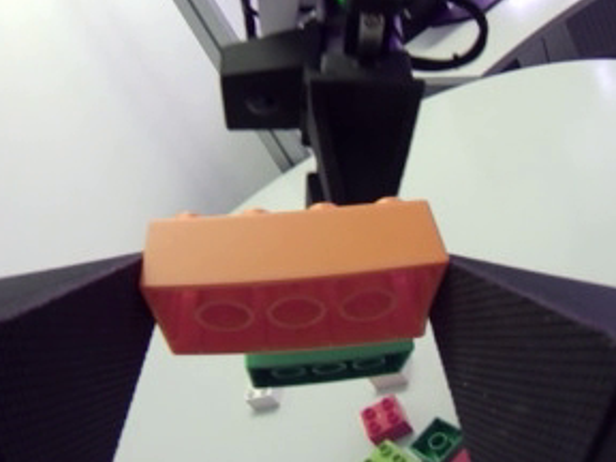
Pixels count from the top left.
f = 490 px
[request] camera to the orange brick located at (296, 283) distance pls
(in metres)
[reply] Approximately 0.104 m.
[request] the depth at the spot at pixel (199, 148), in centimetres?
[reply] Estimated at 111.9 cm.
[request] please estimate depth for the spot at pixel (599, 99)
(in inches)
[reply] The depth is 21.6 in.
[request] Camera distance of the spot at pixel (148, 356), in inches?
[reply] 26.3 in from the camera.
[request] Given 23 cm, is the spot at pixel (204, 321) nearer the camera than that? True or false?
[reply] true
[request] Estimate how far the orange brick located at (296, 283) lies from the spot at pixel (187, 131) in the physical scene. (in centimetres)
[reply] It comes to 105.6 cm.
